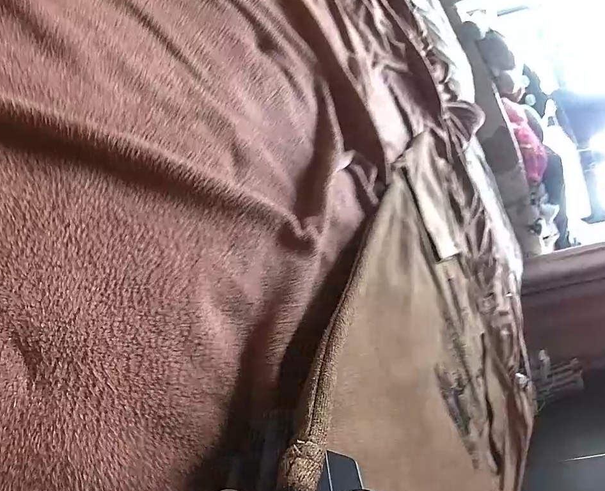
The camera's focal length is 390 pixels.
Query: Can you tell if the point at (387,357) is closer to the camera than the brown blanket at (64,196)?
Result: No
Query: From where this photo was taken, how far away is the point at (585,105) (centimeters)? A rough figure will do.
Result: Seen from the camera, the point at (585,105) lies at a depth of 173 centimeters.
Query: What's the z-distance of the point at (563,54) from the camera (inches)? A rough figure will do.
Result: The point at (563,54) sits 68 inches from the camera.
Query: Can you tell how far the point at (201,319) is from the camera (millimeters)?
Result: The distance between the lens and the point at (201,319) is 130 millimeters.
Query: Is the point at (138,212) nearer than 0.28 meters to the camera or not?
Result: Yes
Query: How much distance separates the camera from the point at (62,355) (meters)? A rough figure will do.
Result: The camera sees the point at (62,355) at a depth of 0.08 meters.
